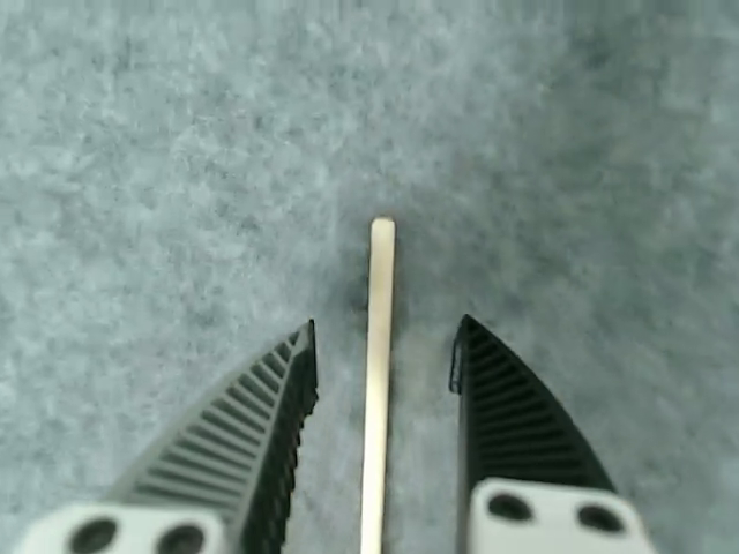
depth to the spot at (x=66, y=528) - 6.9 centimeters
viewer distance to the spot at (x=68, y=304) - 13.5 centimeters
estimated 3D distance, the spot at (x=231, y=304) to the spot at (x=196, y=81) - 5.5 centimeters
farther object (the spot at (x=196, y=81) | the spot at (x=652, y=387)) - The spot at (x=652, y=387)
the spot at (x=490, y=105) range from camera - 12.9 centimeters
